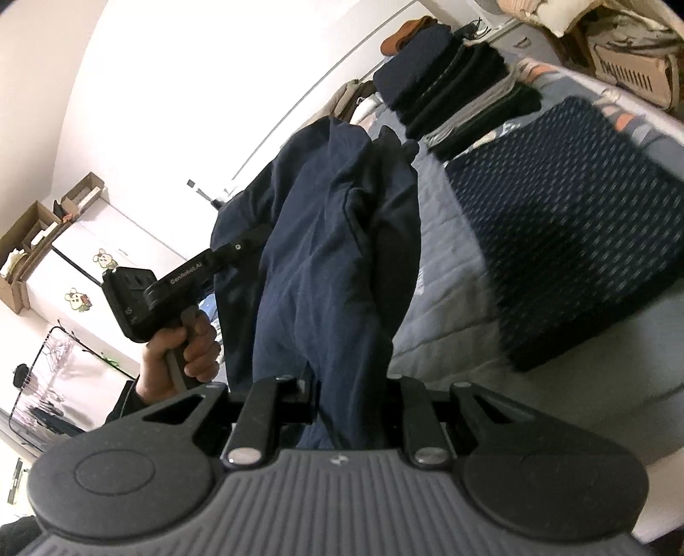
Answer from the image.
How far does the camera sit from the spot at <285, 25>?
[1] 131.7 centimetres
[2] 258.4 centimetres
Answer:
[1]
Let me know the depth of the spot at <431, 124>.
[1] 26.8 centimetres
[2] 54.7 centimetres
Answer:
[2]
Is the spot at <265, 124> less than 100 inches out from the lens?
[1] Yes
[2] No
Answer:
[1]
